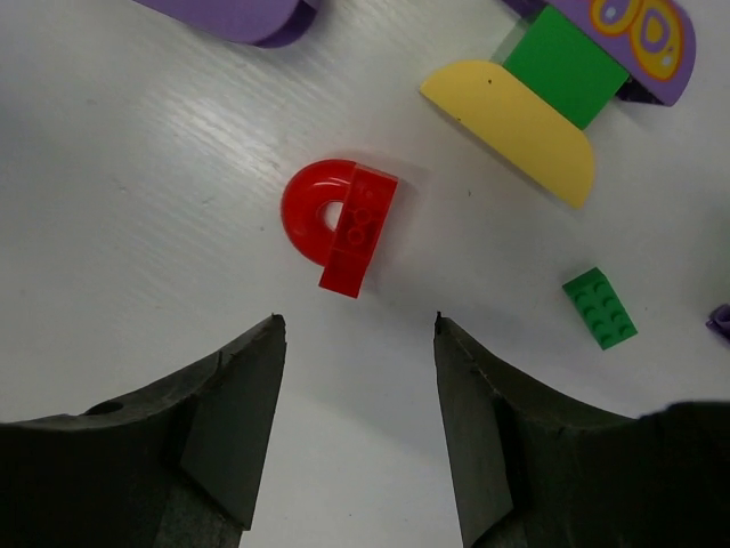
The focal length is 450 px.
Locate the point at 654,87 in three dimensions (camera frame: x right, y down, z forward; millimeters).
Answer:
(80, -53, 127)

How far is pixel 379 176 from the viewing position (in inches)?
6.07

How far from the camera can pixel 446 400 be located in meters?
0.128

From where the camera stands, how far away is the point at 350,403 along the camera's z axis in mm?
217

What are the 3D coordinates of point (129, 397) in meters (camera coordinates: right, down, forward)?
(-0.046, 0.024, 0.084)

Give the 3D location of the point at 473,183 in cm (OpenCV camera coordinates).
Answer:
(3.8, -3.4, 17.2)

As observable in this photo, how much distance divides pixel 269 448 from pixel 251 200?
0.431ft

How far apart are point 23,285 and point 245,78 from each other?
0.467ft

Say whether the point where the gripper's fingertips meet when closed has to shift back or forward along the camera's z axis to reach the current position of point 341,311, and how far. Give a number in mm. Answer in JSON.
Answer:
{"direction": "forward", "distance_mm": 48}

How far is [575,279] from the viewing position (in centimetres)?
18.5

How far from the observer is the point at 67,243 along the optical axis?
192mm

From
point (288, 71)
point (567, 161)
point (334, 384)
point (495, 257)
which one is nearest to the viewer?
point (567, 161)

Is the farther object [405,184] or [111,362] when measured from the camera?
[111,362]

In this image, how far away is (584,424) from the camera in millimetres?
64

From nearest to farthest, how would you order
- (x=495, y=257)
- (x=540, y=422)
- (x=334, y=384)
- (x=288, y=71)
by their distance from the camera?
1. (x=540, y=422)
2. (x=288, y=71)
3. (x=495, y=257)
4. (x=334, y=384)

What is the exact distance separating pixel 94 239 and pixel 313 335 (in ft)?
0.336

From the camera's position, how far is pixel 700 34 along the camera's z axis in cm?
14.8

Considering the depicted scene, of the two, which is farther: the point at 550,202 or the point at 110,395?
the point at 110,395

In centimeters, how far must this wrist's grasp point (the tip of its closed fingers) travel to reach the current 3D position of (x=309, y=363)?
7.0

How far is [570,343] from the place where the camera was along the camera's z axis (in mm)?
198

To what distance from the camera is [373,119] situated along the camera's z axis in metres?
0.165

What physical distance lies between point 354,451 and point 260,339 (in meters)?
0.133

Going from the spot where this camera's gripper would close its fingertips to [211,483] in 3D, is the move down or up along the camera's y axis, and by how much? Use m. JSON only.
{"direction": "down", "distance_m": 0.023}

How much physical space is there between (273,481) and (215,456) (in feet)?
0.569

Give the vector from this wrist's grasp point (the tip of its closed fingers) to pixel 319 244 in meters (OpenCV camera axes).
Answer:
(-0.016, -0.029, 0.029)

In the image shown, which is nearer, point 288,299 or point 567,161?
point 567,161

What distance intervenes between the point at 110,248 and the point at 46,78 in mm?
68
